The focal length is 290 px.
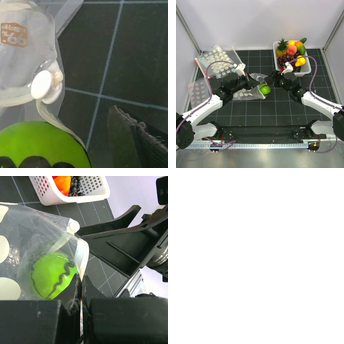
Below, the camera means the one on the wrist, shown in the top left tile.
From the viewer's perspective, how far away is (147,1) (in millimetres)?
319

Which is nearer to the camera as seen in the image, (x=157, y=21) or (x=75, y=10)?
(x=157, y=21)

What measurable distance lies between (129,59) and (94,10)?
0.08 m

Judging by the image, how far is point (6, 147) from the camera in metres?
0.18

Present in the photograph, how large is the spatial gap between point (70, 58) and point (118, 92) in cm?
7.6

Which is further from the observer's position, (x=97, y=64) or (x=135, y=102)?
(x=97, y=64)

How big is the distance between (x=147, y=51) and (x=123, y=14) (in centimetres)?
5.3

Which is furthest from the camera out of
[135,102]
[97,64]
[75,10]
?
[75,10]

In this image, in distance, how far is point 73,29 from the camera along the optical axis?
0.36 metres

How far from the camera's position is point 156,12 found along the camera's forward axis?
0.31 metres

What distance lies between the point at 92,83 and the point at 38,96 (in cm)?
17.5

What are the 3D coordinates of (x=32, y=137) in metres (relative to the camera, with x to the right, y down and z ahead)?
(-0.033, 0.034, 0.180)

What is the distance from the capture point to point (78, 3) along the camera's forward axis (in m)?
0.36

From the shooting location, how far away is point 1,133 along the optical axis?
19.2cm

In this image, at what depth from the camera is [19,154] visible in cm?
17.3

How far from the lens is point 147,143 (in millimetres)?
103

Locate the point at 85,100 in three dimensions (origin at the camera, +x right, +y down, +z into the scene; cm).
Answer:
(0.0, 1.8, 33.3)

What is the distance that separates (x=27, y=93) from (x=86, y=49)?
0.620 feet

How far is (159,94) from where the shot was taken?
0.29m

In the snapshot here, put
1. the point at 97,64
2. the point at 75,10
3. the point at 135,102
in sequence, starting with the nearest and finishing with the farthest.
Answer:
the point at 135,102 < the point at 97,64 < the point at 75,10

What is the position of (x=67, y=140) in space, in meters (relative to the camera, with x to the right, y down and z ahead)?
(-0.011, 0.036, 0.189)

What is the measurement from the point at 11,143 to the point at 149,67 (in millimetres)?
175

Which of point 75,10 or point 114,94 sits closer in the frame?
point 114,94
